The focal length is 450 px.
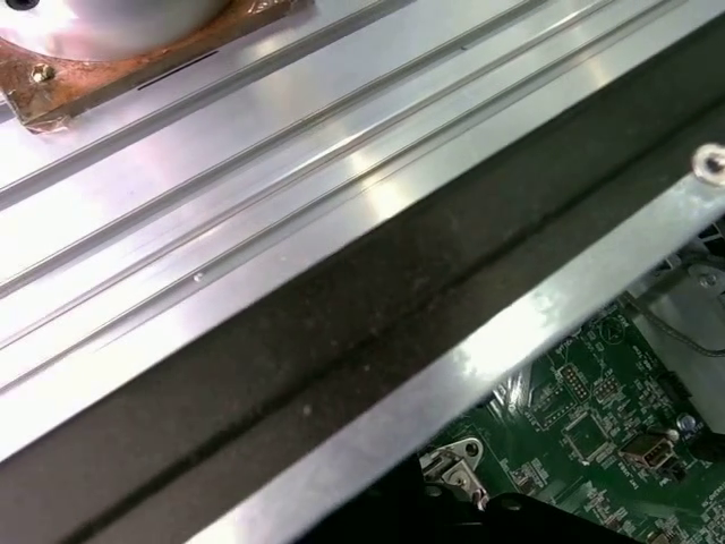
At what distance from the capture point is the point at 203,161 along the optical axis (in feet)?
0.713

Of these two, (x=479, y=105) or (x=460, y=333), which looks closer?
(x=460, y=333)

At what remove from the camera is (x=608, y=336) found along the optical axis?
0.662 feet

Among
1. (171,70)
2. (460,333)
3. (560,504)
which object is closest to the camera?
(460,333)

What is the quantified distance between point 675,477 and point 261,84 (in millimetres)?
265

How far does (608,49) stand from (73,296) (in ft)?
1.027

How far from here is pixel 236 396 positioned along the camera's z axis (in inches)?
1.44

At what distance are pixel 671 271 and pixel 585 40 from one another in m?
0.141

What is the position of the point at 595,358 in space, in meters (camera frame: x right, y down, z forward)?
(0.105, 0.036, 0.199)

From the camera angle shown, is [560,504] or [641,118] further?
[560,504]

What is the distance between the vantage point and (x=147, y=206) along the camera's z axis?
21.0 centimetres

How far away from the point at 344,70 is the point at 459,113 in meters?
0.065

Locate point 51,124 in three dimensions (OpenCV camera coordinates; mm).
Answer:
(-145, -72, 208)

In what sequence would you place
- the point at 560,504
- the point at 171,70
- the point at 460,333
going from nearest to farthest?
the point at 460,333 < the point at 560,504 < the point at 171,70

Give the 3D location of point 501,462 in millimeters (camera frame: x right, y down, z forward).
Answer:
(58, 77, 185)

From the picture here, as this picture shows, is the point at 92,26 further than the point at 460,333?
Yes

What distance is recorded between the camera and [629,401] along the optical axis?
19.7 cm

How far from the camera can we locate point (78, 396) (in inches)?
7.55

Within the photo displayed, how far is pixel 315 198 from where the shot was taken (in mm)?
221

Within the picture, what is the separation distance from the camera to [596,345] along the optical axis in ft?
0.658

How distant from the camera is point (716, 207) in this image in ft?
0.156

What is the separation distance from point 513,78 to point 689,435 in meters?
0.197
